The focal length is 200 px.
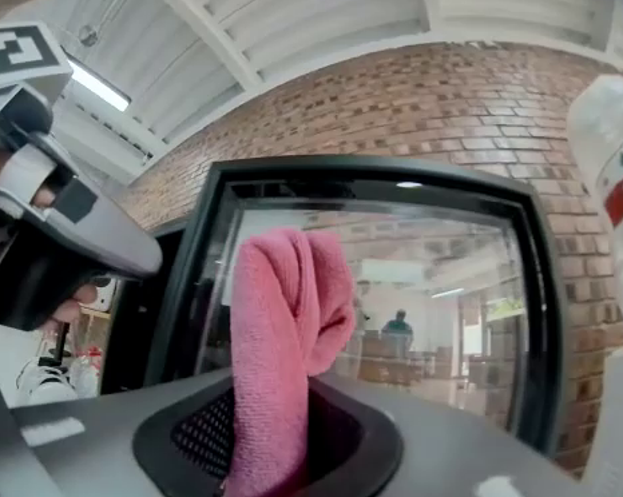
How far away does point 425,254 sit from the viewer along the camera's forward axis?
17.5 centimetres

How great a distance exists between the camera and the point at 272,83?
1.30 metres

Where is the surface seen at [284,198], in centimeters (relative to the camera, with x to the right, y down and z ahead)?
(-2.6, -5.0, 19.7)

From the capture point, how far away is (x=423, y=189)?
0.18 metres

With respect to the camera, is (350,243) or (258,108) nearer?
(350,243)

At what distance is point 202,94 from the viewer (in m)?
1.59

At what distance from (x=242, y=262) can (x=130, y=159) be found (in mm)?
3184

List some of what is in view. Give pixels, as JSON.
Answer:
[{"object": "cloth", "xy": [285, 311]}]

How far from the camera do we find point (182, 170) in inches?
50.70

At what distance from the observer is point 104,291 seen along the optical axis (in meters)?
0.97

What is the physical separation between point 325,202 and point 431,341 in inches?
6.03

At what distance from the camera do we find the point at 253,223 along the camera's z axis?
19.9 cm

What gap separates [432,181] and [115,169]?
327.4cm

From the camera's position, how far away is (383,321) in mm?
158

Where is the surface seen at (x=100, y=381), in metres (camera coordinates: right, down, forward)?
(-0.440, 0.282, 0.231)

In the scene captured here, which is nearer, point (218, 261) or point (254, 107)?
point (218, 261)

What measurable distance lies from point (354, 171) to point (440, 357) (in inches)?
6.90

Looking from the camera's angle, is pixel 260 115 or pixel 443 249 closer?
pixel 443 249
